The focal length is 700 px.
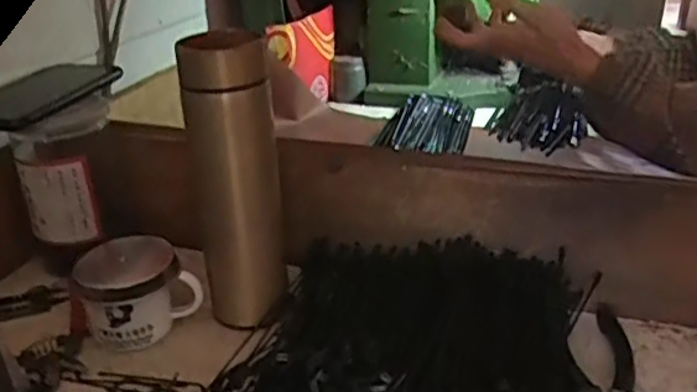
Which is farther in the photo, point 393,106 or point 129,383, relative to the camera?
point 393,106

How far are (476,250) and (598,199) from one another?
0.10m

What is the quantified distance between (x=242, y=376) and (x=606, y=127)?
46.6 cm

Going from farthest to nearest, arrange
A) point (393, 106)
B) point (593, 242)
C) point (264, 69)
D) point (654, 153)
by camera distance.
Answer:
1. point (393, 106)
2. point (654, 153)
3. point (593, 242)
4. point (264, 69)

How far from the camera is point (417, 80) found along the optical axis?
1039 mm

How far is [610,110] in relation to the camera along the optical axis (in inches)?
26.87

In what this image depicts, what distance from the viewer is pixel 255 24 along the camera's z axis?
93.1 centimetres

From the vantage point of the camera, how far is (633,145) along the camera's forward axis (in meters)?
0.72

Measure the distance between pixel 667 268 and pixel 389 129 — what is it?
1.595 ft

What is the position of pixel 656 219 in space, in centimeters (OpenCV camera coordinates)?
(22.4, 1.7, 51.1)

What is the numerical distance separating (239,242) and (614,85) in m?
0.38

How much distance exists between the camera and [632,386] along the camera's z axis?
479 mm

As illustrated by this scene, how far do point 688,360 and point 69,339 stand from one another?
46.2 centimetres

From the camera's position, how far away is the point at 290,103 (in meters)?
0.97

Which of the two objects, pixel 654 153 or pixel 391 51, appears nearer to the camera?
pixel 654 153

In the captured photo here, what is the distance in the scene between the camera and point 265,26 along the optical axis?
92.1 centimetres

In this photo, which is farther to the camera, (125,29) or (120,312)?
(125,29)

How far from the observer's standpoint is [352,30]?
1029mm

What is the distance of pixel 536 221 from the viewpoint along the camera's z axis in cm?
55.0

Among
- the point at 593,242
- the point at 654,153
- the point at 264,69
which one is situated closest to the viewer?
the point at 264,69

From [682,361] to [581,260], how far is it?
10.0cm

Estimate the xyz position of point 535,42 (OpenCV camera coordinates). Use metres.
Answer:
(0.202, -0.166, 0.759)

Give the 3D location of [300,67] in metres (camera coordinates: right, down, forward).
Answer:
(-0.066, -0.177, 0.967)
